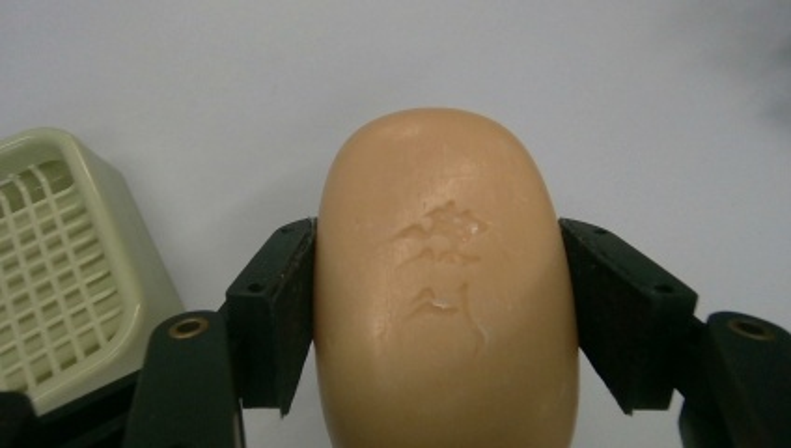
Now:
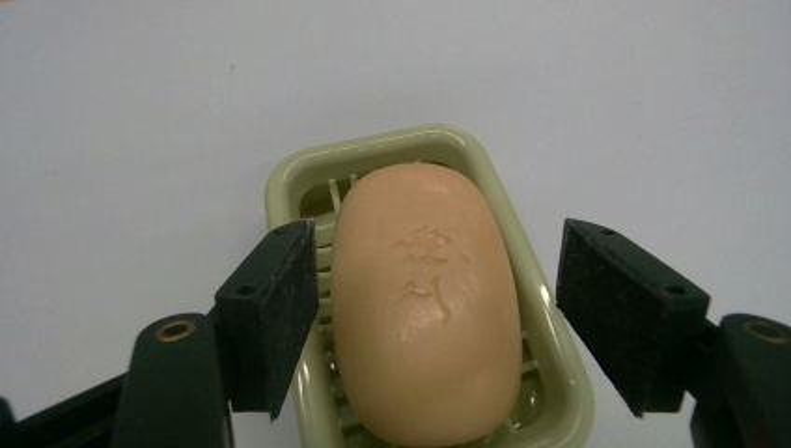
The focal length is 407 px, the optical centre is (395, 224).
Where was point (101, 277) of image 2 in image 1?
out of view
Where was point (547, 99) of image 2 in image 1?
[190, 84]
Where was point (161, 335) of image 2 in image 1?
on the gripper
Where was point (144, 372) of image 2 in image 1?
on the gripper
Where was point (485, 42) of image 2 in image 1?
[136, 47]
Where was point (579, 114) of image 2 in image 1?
[217, 90]
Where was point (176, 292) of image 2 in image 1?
out of view
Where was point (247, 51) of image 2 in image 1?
out of view
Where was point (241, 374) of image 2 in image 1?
on the gripper
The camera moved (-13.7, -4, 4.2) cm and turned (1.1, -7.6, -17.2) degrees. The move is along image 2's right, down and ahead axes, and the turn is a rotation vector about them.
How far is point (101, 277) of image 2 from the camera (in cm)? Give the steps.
Same point in image 1: out of view, so can't triangulate
Estimated depth ≈ 16.1 cm
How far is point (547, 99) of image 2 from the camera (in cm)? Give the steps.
Same point in image 1: (190, 84)
Lens distortion: small
With the camera's turn undone = (190, 84) rotated by (-1.1, 7.6, 17.2) degrees = (300, 56)
Disparity in x = 300 - 547 = -247 px
Pixels from centre = 300 - 395 = -95 px
Depth = (focal length * move right - pixels from centre * move ahead) / disparity = (407 * (-13.7) - (-95) * 4.2) / (-247) = (-5575.9 - (-399)) / (-247) = -5176.9 / (-247) = 21.0 cm
